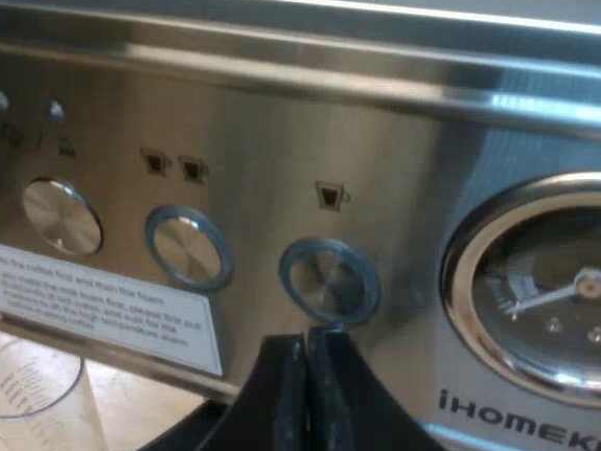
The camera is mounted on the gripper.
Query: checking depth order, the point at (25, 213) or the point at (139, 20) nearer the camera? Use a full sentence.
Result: Of the point at (25, 213) and the point at (139, 20), the one in front from the camera's view is the point at (139, 20).
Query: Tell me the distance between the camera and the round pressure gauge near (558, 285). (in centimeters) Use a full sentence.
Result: The distance between the lens and the round pressure gauge near (558, 285) is 10.6cm.
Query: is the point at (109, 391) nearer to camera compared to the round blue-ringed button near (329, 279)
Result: no
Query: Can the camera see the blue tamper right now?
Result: no
